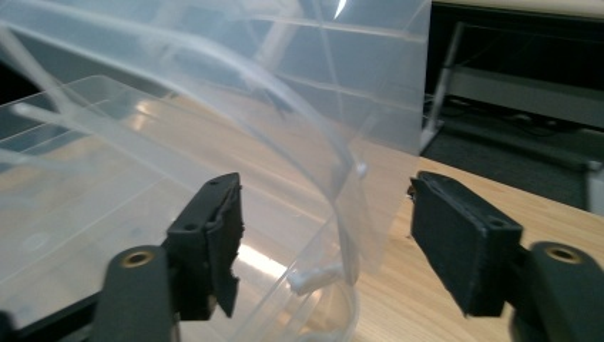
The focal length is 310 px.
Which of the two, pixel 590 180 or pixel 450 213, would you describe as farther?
pixel 590 180

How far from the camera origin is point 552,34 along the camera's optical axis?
0.837m

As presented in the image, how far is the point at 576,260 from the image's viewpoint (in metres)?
0.063

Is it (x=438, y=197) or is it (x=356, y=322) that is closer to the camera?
(x=438, y=197)

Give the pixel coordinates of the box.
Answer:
(335, 164)

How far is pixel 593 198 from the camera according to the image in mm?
1284

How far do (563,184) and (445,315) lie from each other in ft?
5.029

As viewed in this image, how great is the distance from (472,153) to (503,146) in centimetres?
20.2

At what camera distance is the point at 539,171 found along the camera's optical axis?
4.831 feet

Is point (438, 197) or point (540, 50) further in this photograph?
point (540, 50)

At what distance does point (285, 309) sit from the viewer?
29.6cm

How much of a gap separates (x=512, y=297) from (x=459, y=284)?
1.2 centimetres

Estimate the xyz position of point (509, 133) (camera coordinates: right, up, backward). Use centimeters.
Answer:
(116.8, 21.2, -172.9)

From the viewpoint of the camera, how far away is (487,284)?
73 mm

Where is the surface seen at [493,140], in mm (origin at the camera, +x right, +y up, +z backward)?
(1047, 167, -1678)

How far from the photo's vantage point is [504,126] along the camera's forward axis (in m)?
1.780

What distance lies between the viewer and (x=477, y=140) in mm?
1682
